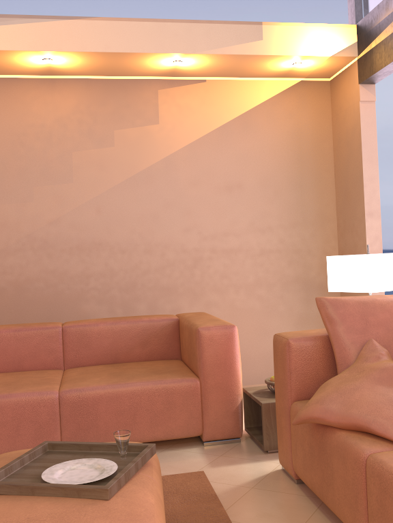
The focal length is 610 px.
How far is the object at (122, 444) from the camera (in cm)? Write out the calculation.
Edge pixels: (122, 430), (122, 456)
Physical size ≈ 9.1 cm
Size in pixels = 456 − 430 = 26 px
Depth = focal length × physical size / size in pixels = 610 × 9.1 / 26 = 213.5 cm
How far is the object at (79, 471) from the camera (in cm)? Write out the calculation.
Edge pixels: (41, 474), (117, 467)
Physical size ≈ 24.6 cm
Size in pixels = √((117 − 41)² + (474 − 467)²) = 76 px
Depth = focal length × physical size / size in pixels = 610 × 24.6 / 76 = 197.4 cm
